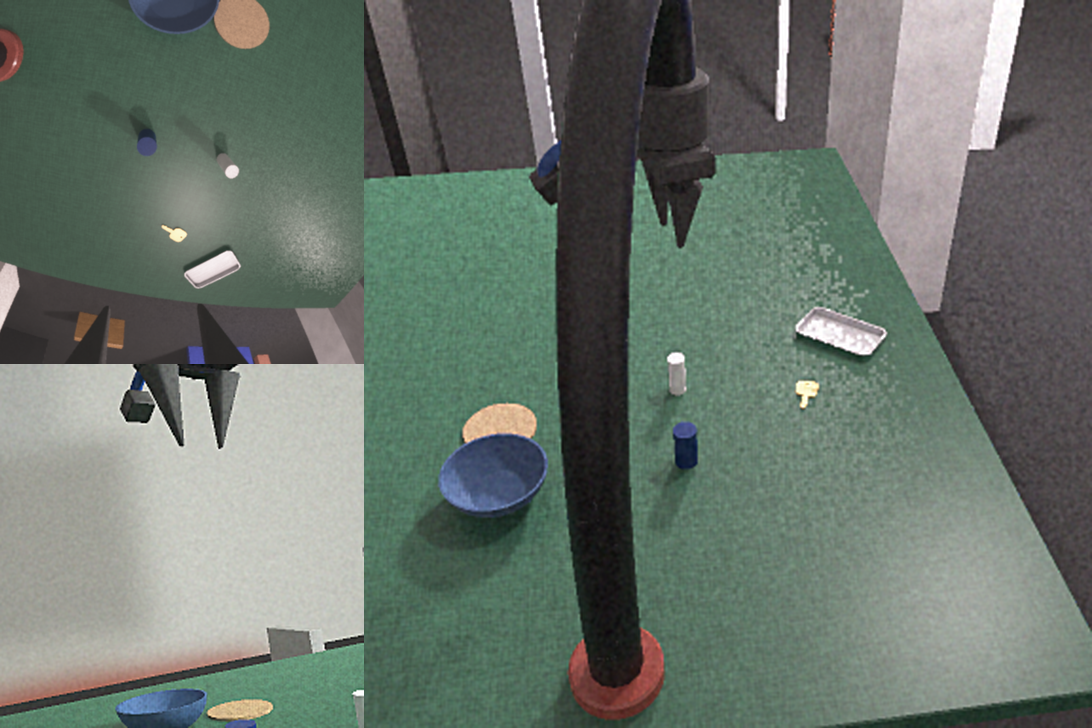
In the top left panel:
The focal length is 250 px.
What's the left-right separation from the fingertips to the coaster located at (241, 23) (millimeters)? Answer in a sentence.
The sideways correction needed to align the end effector with the coaster located at (241, 23) is 139 mm right.
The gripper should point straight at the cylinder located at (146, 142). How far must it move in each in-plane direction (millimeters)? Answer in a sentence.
Aiming the tool tip at the cylinder located at (146, 142) without moving forward requires 4 mm left and 1 mm up.
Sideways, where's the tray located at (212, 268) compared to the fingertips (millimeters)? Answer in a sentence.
The lateral move that lines the hand up with the tray located at (212, 268) is 141 mm right.
